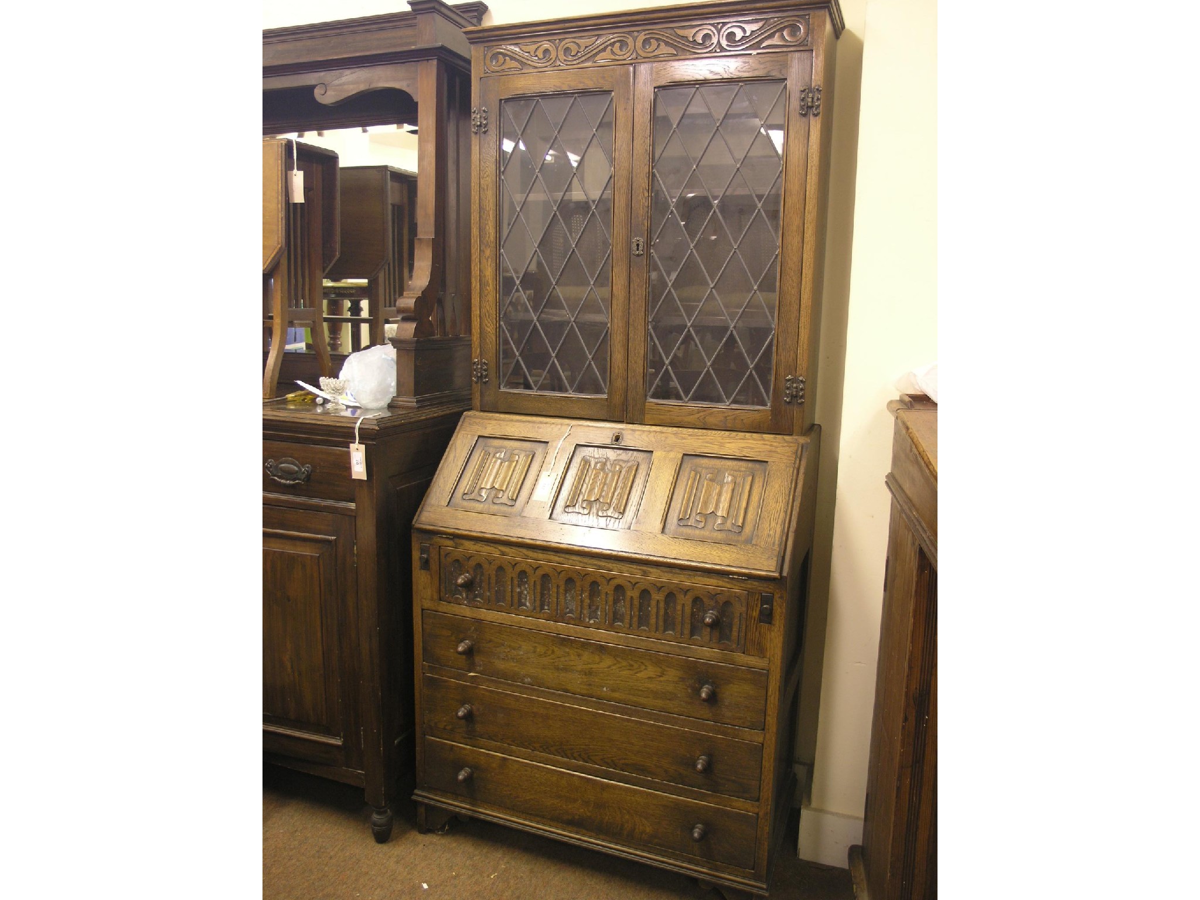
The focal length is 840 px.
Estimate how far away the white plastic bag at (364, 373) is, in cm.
230.3
